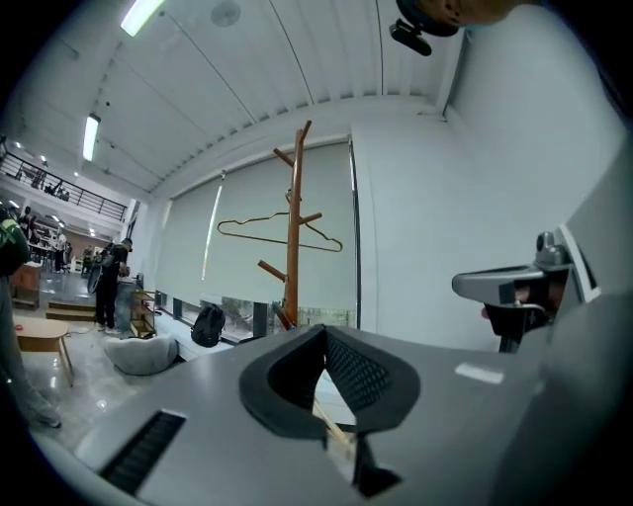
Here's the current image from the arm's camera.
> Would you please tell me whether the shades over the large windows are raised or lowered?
Mostly lowered
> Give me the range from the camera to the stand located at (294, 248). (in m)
0.417m
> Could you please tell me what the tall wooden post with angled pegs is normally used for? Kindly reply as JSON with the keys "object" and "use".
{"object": "coat rack", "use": "hanging coats, clothes and hangers"}
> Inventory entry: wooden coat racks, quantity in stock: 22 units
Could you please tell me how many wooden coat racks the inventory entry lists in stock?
The inventory entry lists 22 units in stock.
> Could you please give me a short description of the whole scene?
This is a wide-angle view inside a bright, white-walled room with a high ceiling and strip lights. A wooden coat rack stands in front of large windows with pale shades, and a dark gripper-like part and grey surfaces fill the foreground. On the left, several people can be seen in the background, along with a small round table and a railed upper level.
